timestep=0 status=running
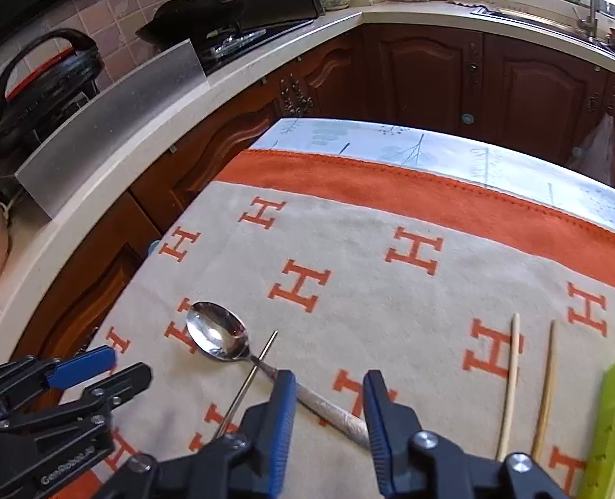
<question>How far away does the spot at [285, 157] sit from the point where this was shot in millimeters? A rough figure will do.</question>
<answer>417mm</answer>
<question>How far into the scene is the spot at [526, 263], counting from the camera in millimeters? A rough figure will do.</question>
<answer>238mm</answer>
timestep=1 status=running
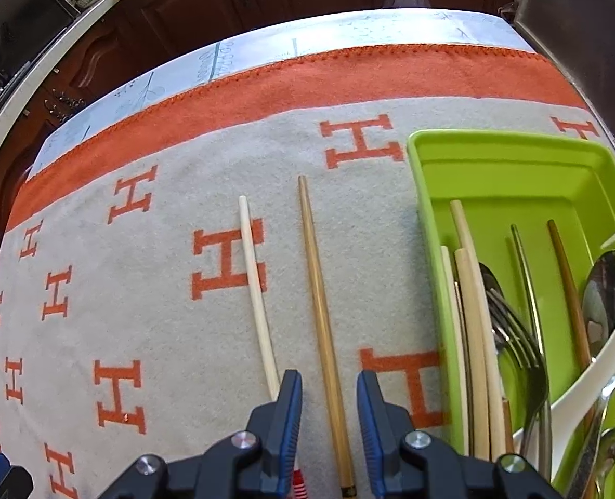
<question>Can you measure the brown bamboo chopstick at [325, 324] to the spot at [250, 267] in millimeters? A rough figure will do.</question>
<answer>50mm</answer>
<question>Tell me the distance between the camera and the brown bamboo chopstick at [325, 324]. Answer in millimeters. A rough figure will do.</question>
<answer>145mm</answer>
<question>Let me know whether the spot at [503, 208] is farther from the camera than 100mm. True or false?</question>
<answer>true</answer>
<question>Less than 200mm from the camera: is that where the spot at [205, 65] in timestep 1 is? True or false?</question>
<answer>false</answer>
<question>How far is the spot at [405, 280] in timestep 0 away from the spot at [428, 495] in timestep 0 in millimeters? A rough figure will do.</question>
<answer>214mm</answer>
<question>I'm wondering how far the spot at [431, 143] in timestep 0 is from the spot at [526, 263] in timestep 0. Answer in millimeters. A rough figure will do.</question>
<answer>213mm</answer>
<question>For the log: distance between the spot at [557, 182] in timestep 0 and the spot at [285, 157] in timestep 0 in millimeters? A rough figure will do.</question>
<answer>354mm</answer>
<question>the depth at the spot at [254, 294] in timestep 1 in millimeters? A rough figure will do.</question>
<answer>158mm</answer>
